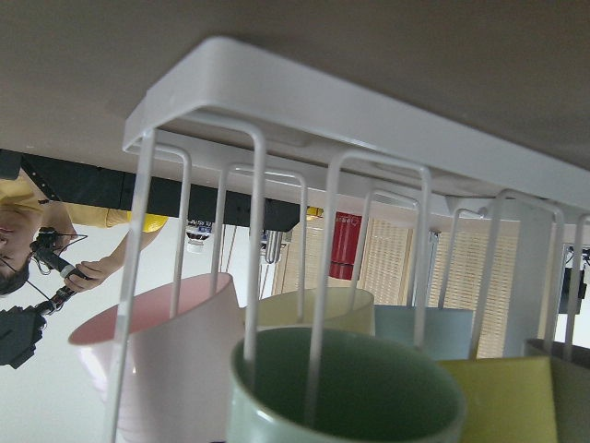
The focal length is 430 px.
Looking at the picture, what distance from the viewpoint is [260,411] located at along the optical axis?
0.114 meters

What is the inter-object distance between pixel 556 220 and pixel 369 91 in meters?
0.136

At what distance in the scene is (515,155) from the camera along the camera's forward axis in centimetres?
13.7

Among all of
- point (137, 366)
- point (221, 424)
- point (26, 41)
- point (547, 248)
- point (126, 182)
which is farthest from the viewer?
point (126, 182)

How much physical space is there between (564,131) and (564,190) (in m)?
0.042

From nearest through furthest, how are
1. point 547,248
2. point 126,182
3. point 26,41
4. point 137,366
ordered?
1. point 26,41
2. point 137,366
3. point 547,248
4. point 126,182

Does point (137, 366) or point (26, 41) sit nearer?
point (26, 41)

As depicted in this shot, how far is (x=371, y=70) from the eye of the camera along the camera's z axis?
0.311 ft

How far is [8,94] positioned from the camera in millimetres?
175

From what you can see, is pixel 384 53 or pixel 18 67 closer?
pixel 384 53

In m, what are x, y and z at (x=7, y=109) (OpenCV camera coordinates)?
(-0.141, -0.056, 0.209)

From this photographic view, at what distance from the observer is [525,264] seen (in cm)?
25.2

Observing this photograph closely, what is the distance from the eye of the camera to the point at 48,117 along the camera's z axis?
0.219m

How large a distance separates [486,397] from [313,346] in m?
0.070

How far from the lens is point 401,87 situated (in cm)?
10.2

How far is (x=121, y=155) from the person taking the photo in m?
0.348

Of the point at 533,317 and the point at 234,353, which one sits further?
the point at 533,317

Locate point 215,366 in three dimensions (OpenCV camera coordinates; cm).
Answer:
(-3.3, 5.9, 17.8)

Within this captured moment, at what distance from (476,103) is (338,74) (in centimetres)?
3.6

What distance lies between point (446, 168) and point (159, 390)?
13.2 cm

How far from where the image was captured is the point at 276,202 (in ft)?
2.153

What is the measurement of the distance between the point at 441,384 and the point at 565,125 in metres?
0.087

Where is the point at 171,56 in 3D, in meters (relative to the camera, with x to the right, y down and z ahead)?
(-0.030, -0.041, 0.105)
